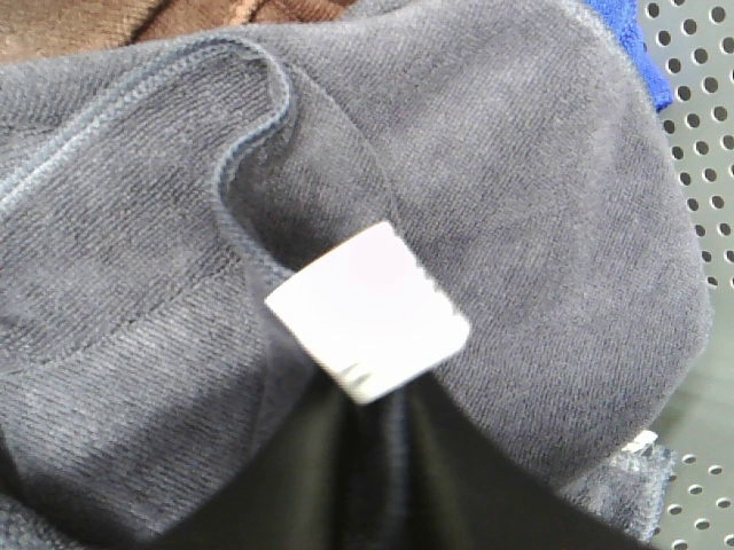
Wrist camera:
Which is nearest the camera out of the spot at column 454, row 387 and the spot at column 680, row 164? the spot at column 454, row 387
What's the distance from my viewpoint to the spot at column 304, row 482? 7 centimeters
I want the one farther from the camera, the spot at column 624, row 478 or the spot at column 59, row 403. the spot at column 624, row 478
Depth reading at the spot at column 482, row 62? 15 centimeters
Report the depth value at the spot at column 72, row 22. 13 centimeters
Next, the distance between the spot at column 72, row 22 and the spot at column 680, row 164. 20 centimeters
